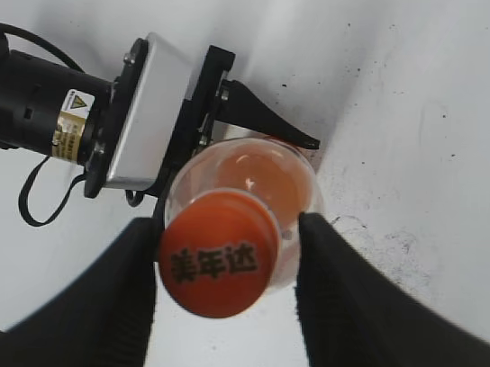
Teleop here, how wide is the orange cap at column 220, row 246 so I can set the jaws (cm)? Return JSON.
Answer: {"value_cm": 3.3}
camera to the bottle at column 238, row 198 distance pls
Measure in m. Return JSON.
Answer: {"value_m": 0.117}
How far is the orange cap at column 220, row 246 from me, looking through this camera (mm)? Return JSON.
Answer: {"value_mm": 111}
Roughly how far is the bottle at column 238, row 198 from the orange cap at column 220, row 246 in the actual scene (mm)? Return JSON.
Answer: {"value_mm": 14}
